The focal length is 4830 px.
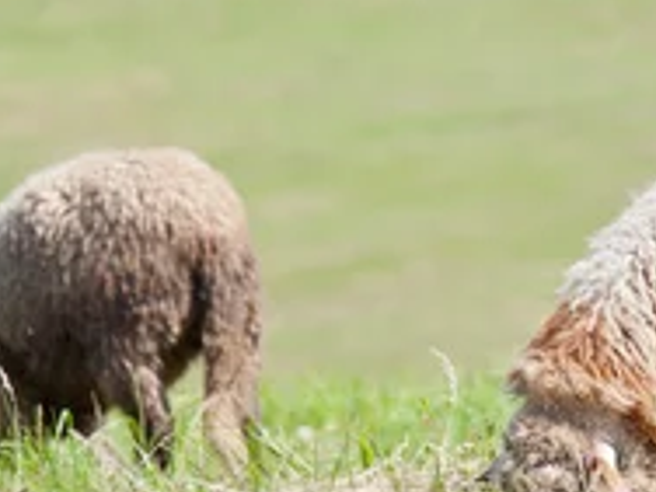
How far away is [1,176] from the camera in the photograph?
49.8 m

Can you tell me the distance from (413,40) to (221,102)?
374cm

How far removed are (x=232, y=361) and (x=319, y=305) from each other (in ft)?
80.9

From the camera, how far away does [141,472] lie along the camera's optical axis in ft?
53.2

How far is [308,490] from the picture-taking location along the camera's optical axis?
14654 mm

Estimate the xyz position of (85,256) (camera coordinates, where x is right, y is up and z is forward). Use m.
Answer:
(-0.95, -0.04, 19.11)

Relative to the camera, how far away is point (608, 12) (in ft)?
183

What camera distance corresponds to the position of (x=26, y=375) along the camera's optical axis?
1985cm

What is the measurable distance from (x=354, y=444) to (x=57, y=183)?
8.54ft

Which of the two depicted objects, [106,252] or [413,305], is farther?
[413,305]

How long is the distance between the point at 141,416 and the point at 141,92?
32987 mm

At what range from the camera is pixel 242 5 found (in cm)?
5664

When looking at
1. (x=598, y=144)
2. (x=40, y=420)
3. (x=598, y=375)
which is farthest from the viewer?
(x=598, y=144)

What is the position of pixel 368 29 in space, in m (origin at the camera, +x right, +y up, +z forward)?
(0.46, 2.48, 55.45)

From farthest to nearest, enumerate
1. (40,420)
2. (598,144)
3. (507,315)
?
(598,144) → (507,315) → (40,420)

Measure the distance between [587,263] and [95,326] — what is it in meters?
5.33

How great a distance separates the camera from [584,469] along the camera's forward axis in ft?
43.5

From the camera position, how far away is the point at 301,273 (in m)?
45.8

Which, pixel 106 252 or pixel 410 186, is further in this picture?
pixel 410 186

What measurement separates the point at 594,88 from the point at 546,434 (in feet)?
128

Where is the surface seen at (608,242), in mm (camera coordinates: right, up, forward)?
(828, 10, 14236)

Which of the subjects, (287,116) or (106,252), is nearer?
(106,252)

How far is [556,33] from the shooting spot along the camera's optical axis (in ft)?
182
